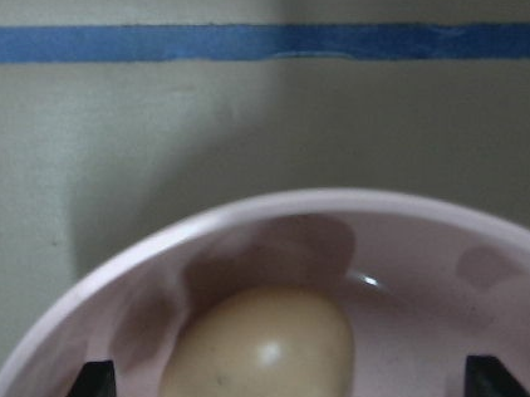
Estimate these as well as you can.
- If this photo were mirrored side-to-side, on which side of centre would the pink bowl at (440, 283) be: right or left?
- left
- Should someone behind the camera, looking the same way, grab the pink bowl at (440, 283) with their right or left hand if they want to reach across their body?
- left
